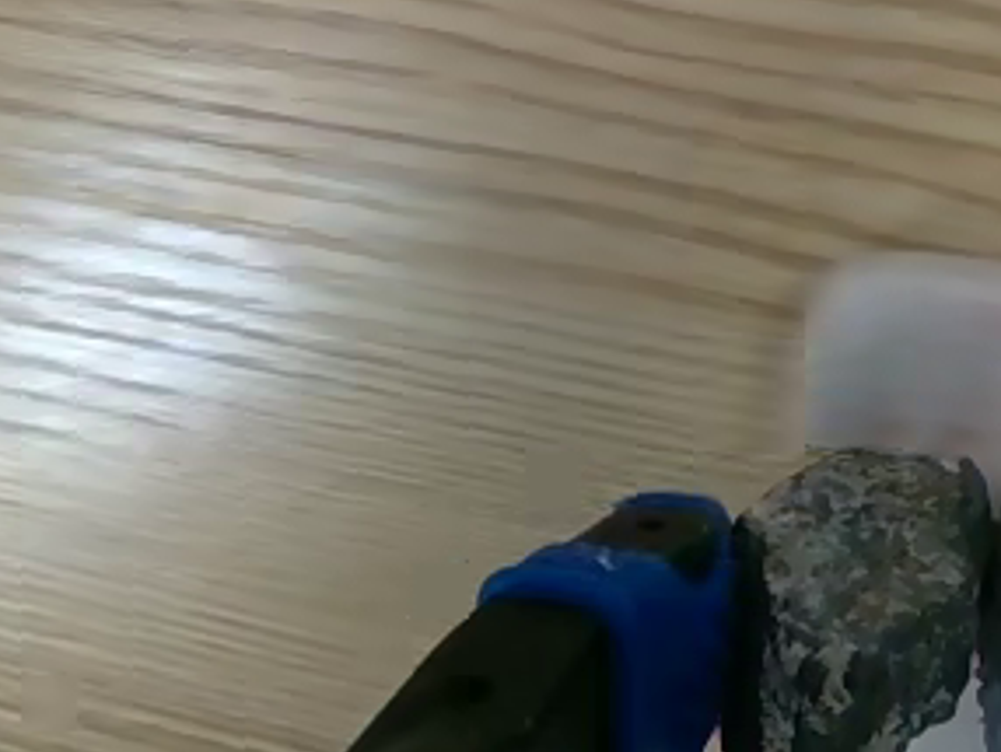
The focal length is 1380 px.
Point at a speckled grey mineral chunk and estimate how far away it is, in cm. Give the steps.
Position in the image: (869, 550)
Opposite edges: (737, 616), (974, 633)
Size in the image = sqrt((974 - 737)^2 + (633 - 616)^2) = 238 px
Real size ≈ 2.2 cm
Depth = focal length * real size / size in the image = 1380 * 2.2 / 238 = 12.8 cm
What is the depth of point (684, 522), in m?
0.127
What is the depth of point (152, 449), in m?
0.144
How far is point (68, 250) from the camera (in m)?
0.134
